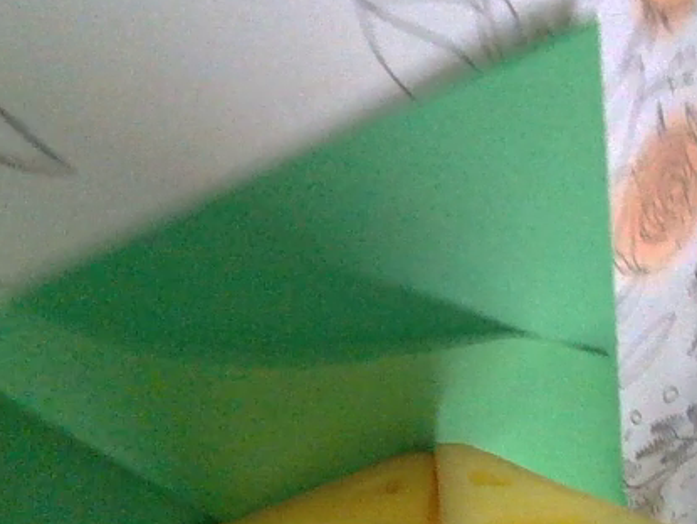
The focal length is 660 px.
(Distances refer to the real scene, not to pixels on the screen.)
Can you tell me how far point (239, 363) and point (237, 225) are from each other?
1.5cm

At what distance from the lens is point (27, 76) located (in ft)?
0.170

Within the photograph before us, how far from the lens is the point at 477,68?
77mm

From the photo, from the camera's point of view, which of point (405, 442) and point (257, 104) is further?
point (405, 442)

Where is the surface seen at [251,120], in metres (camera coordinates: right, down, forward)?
(-0.009, -0.013, 0.063)

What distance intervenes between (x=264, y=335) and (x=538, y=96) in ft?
0.153

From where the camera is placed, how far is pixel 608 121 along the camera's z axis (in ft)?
0.311

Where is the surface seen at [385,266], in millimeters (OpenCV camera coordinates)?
(5, 0, 78)

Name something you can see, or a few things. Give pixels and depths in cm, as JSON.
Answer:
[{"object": "paper", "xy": [382, 254], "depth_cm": 7.7}]

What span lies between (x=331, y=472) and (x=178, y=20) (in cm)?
5.5

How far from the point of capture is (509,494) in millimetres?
74

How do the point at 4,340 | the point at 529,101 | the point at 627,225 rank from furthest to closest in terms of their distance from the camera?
the point at 627,225
the point at 529,101
the point at 4,340

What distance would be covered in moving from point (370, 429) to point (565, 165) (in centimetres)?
4.6

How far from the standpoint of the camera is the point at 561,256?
9.7 centimetres

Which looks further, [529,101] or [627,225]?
[627,225]

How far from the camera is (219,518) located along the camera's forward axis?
0.075 m

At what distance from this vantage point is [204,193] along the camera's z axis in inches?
2.47

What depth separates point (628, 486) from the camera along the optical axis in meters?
0.137
